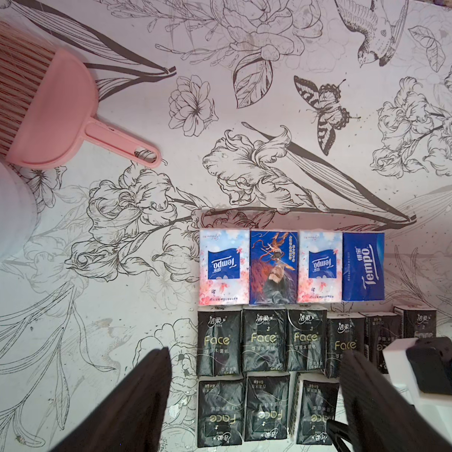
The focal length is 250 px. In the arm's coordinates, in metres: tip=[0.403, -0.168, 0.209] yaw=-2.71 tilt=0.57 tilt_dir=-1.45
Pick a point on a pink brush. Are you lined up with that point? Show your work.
Pink brush: pixel (24, 107)
Spot straight below the gripper: (228, 286)
Offset right in the picture ≈ -0.204 m
Offset up in the picture ≈ 0.171 m
Picture right, in the arm's axes = (cos(yaw), sin(yaw)) = (cos(-2.71), sin(-2.71)) = (-0.908, -0.418)
Picture up, in the arm's axes = (-sin(yaw), cos(yaw)) = (0.418, -0.908)
Move = offset right * picture right + offset up * picture up = -0.204 * (-0.908, -0.418) + 0.171 * (0.418, -0.908) = (0.257, -0.070) m
New position = tip + move = (0.403, -0.168) + (0.257, -0.070) = (0.660, -0.238) m
Length of the move = sqrt(0.257^2 + (-0.070)^2) = 0.266 m
Lined up (within 0.02 m)? 0.266 >= 0.02, so no
